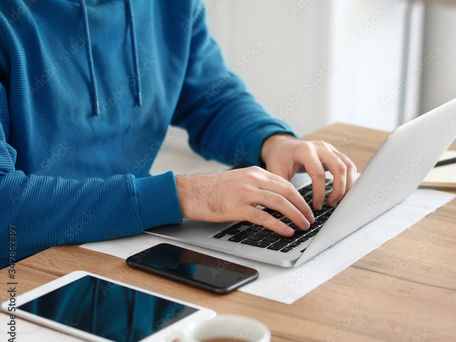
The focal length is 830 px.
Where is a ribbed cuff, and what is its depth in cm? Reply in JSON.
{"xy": [158, 200], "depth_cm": 101.4}
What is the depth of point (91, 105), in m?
1.234
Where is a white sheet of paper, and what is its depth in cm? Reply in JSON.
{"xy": [306, 272], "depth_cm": 91.7}
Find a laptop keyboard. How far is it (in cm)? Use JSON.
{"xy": [273, 238], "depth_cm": 98.6}
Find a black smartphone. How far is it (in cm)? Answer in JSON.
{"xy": [192, 268], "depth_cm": 91.3}
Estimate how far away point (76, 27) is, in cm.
118.3
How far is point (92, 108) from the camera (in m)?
1.237
